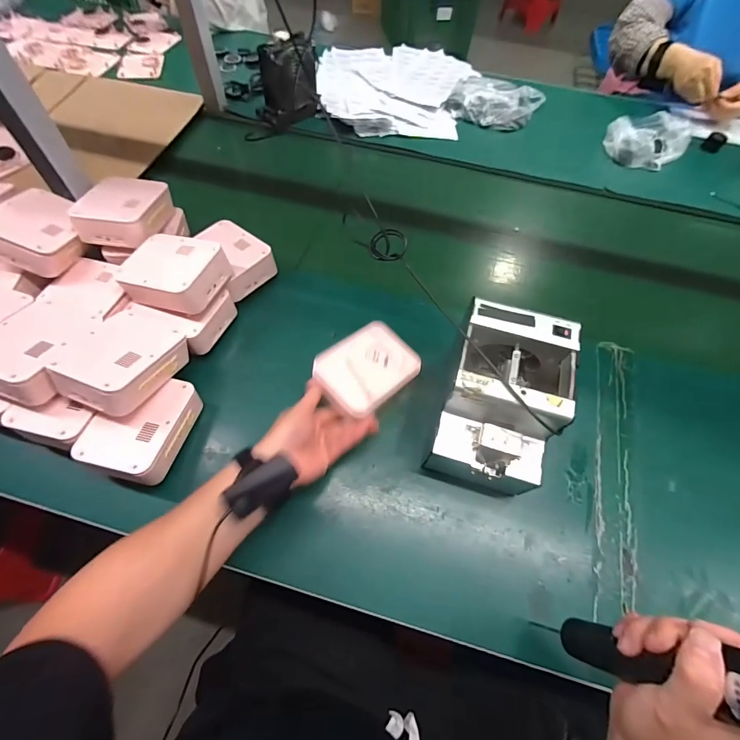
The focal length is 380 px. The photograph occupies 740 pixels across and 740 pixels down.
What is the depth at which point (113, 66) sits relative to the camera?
3.063ft

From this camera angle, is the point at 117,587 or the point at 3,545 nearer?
the point at 117,587

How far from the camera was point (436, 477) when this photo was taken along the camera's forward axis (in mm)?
505

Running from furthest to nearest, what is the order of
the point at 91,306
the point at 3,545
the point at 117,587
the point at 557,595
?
1. the point at 3,545
2. the point at 91,306
3. the point at 557,595
4. the point at 117,587

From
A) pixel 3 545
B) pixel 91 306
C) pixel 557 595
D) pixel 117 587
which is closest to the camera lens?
pixel 117 587

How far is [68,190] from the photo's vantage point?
569 mm

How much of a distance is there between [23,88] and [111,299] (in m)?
0.268

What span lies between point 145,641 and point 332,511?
0.219 m

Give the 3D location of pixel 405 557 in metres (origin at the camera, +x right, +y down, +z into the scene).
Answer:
(0.043, 0.227, 0.461)

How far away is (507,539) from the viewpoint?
46.8 centimetres

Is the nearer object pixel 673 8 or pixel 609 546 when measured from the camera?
pixel 609 546

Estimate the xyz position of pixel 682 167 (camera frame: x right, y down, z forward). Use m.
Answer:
(0.684, -0.445, 0.838)

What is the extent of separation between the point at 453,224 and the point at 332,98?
39.9 cm

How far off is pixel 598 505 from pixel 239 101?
42.20 inches

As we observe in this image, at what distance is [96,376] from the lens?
42.3 centimetres

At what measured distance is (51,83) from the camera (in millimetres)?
831

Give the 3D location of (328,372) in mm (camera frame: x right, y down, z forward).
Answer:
(-55, 3, 498)

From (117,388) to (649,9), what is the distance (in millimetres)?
1420

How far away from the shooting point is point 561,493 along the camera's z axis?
1.619 feet

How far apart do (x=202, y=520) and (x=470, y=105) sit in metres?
0.997

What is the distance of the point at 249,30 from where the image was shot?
108.4 cm

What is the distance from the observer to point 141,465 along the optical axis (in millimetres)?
439

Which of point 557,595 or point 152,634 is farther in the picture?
point 557,595
